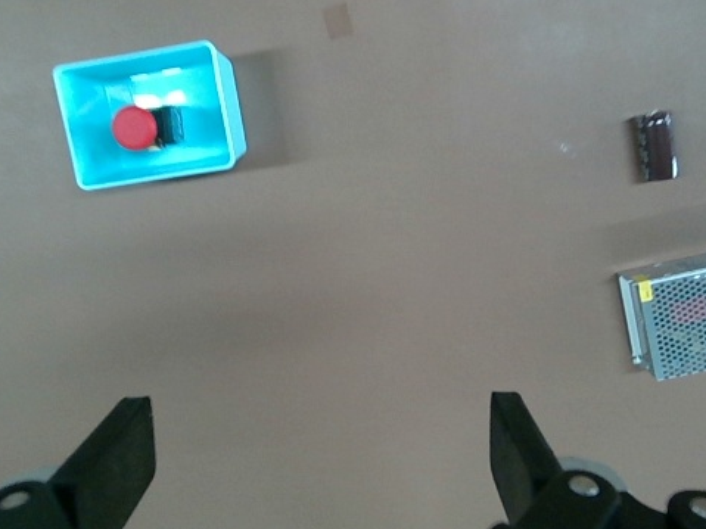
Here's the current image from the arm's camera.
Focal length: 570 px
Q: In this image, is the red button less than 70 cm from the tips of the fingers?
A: yes
